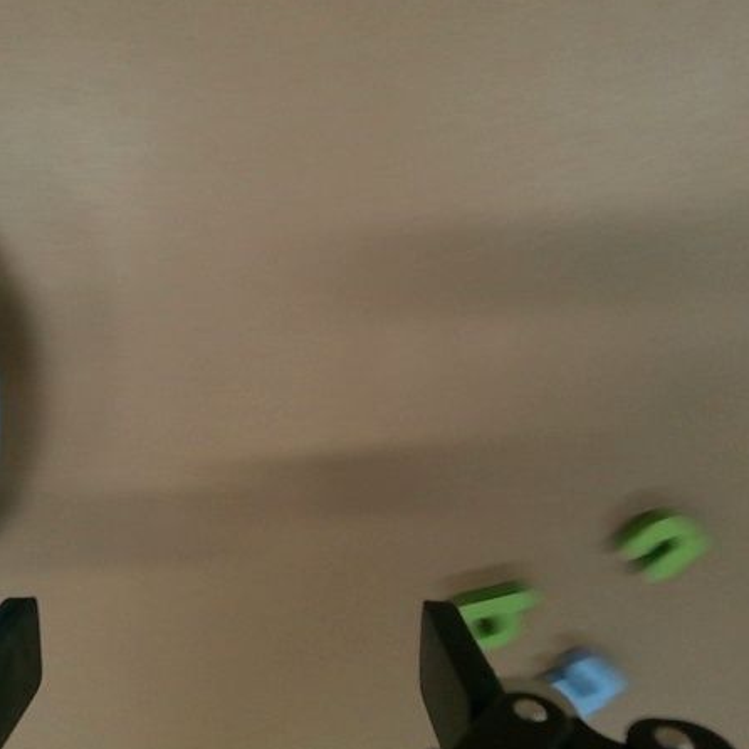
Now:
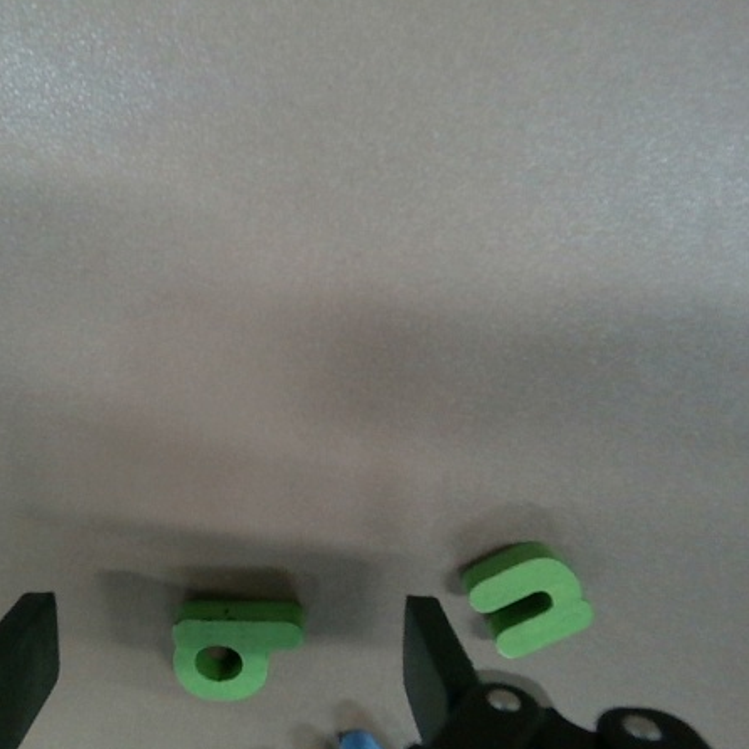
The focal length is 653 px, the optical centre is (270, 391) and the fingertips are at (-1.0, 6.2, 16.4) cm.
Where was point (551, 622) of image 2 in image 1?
[679, 554]
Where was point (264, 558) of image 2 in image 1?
[487, 559]
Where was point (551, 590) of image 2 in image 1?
[675, 536]
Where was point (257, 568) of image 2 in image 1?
[487, 566]
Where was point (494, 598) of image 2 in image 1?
[638, 550]
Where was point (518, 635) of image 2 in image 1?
[658, 566]
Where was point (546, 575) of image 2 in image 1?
[671, 528]
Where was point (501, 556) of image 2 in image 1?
[637, 523]
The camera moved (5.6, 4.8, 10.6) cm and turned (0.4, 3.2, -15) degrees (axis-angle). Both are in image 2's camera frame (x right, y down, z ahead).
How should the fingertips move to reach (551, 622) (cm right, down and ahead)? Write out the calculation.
Match in image 1: (679, 554)
Lens distortion: small, but the shift is too small to rely on once the turn is undone
Depth by eye: about 15.3 cm
Right of the camera = (x - centre x) * depth / focal length = (551 - 270) * 15.3 / 653 = 6.6 cm
Down from the camera = (y - centre y) * depth / focal length = (622 - 391) * 15.3 / 653 = 5.4 cm
From the fingertips = (right, down, depth) - fingertips = (6.6, 5.4, 15.3) - (-1.0, 6.2, 16.4) = (7.6, -0.8, -1.1) cm
Would the fingertips close on that exact spot? no
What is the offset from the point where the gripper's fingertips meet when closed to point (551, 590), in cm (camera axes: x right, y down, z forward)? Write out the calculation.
Match in image 1: (675, 536)
Lens distortion: small, but the shift is too small to rely on once the turn is undone
Depth by eye: about 15.1 cm
Right of the camera = (x - centre x) * depth / focal length = (551 - 270) * 15.1 / 653 = 6.5 cm
Down from the camera = (y - centre y) * depth / focal length = (590 - 391) * 15.1 / 653 = 4.6 cm
From the fingertips = (right, down, depth) - fingertips = (6.5, 4.6, 15.1) - (-1.0, 6.2, 16.4) = (7.5, -1.6, -1.3) cm
Would the fingertips close on that exact spot? no
